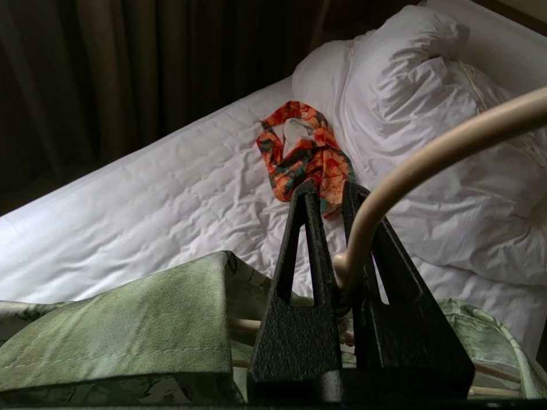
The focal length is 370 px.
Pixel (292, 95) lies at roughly 135.7 cm from the camera.
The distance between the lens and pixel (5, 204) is 169.3 cm.
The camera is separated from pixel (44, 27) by 146.2 cm.
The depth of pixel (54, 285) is 78.4 cm.
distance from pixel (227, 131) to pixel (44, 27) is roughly 88.7 cm
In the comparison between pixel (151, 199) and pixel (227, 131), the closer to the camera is pixel (151, 199).
